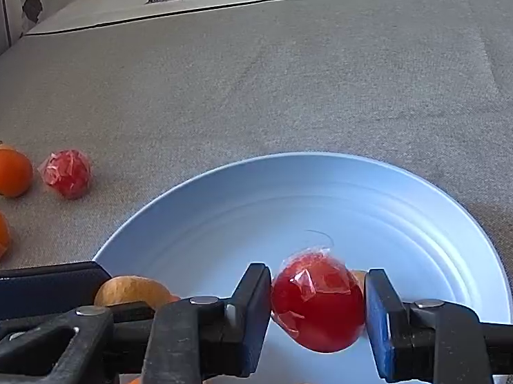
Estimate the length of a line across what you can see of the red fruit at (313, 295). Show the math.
Real span ≈ 2.8 cm
Opposite edges: (284, 267), (356, 338)
Apparent span = √((356 − 284)² + (338 − 267)²) = 101 px
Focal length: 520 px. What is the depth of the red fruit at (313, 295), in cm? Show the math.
Distance from the camera = focal length × real span / apparent span = 520 × 2.8 / 101 = 14.4 cm
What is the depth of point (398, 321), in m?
0.102
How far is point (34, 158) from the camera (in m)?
0.358
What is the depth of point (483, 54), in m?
0.376
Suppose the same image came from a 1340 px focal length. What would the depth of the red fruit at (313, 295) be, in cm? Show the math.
Distance from the camera = focal length × real span / apparent span = 1340 × 2.8 / 101 = 37.1 cm
